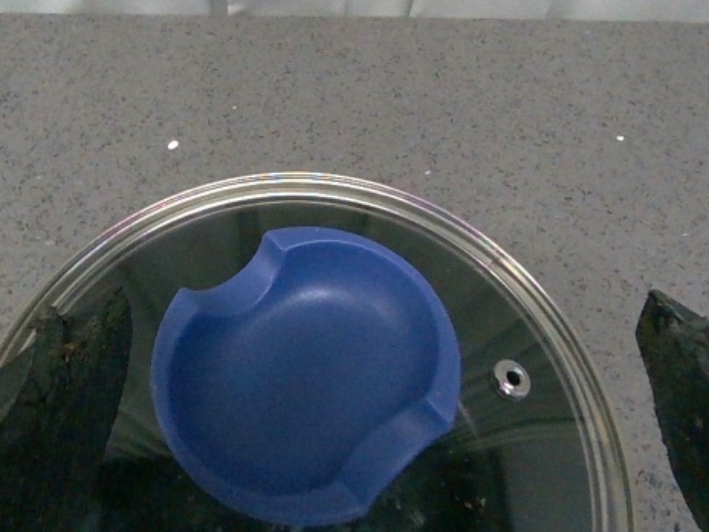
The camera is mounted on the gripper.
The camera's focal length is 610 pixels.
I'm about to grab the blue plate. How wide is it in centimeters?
Approximately 5.8 cm
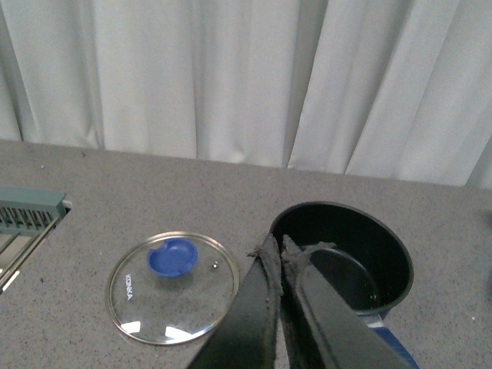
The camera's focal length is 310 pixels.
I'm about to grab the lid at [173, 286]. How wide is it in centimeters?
Approximately 16.9 cm
